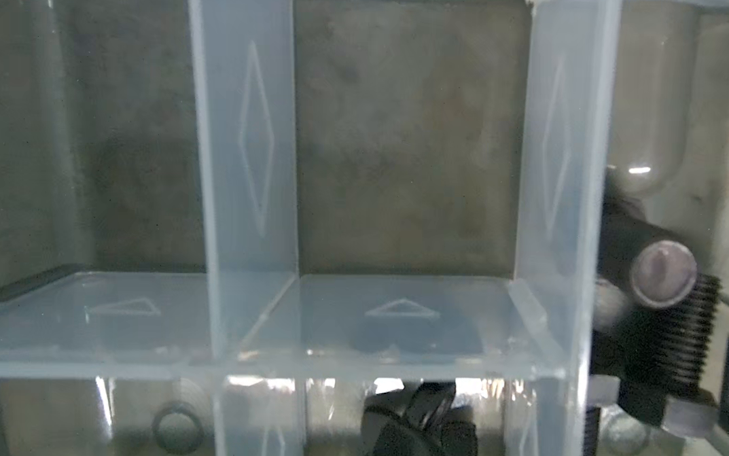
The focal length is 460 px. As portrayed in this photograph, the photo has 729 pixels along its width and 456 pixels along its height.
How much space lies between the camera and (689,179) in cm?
11.9

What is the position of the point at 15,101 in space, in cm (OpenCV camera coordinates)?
(-8.4, -2.9, 12.8)

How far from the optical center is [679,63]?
114mm

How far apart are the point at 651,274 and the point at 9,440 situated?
155mm

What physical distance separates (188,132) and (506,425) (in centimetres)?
12.2

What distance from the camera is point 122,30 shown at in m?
0.133

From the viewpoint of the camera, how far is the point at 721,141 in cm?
11.6

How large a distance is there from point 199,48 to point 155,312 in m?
0.060

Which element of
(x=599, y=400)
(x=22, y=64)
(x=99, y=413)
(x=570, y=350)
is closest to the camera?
(x=570, y=350)

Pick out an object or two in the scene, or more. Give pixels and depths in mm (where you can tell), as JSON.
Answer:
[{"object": "clear divider", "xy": [558, 240]}, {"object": "black screws", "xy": [682, 325], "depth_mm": 110}]

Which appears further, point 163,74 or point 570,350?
point 163,74

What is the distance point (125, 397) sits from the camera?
152 millimetres

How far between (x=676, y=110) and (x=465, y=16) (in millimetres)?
64

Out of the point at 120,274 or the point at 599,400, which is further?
the point at 120,274

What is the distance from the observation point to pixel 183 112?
0.442ft

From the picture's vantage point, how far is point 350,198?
132 millimetres

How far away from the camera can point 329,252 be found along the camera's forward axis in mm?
135

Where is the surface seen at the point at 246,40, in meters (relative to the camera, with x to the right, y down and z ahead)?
(-0.021, -0.033, 0.093)
